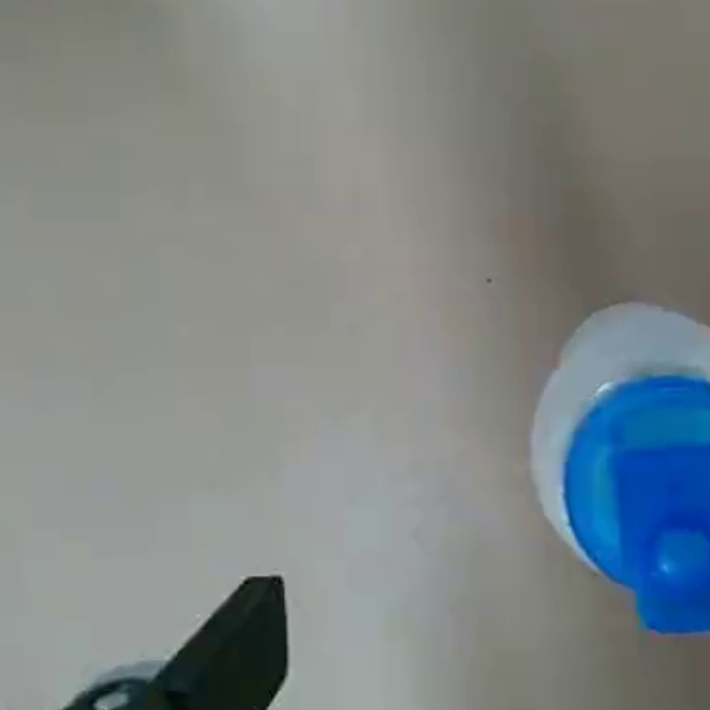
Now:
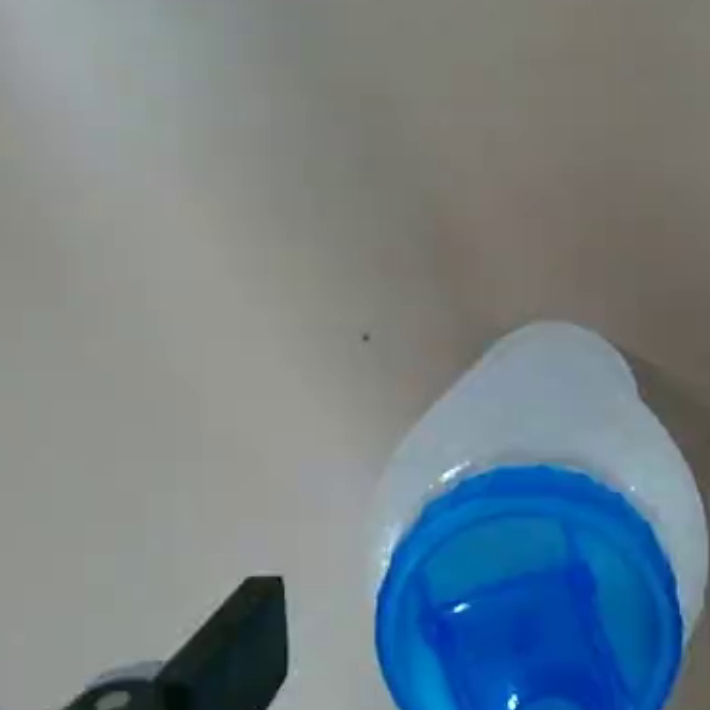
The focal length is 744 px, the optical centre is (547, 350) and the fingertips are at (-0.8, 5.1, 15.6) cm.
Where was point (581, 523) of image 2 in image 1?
out of view
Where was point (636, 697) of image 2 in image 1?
out of view
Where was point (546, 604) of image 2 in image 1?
[697, 472]
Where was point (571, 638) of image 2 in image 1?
out of view
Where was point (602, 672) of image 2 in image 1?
out of view
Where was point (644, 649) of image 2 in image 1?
out of view
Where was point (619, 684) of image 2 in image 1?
out of view
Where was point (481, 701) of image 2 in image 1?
[638, 528]
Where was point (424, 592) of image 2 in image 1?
[617, 438]
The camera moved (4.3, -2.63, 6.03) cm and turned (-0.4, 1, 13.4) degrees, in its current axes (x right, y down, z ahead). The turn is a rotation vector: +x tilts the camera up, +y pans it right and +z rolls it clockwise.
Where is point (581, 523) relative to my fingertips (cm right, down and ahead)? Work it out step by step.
Match in image 1: out of view, so can't triangulate
Depth ≈ 14.3 cm
Right of the camera = (x − centre x) × depth ÷ focal length = (581 − 547) × 14.3 ÷ 744 = 0.7 cm
Down from the camera = (y − centre y) × depth ÷ focal length = (523 − 350) × 14.3 ÷ 744 = 3.3 cm
From the fingertips = (right, down, depth) − fingertips = (0.7, 3.3, 14.3) − (-0.8, 5.1, 15.6) = (1.5, -1.8, -1.3) cm
Between the fingers? no
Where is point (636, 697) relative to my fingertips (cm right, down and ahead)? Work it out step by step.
Match in image 1: out of view, so can't triangulate
Depth ≈ 14.2 cm
Right of the camera = (x − centre x) × depth ÷ focal length = (636 − 547) × 14.2 ÷ 744 = 1.7 cm
Down from the camera = (y − centre y) × depth ÷ focal length = (697 − 350) × 14.2 ÷ 744 = 6.6 cm
From the fingertips = (right, down, depth) − fingertips = (1.7, 6.6, 14.2) − (-0.8, 5.1, 15.6) = (2.5, 1.5, -1.4) cm
Between the fingers? maybe
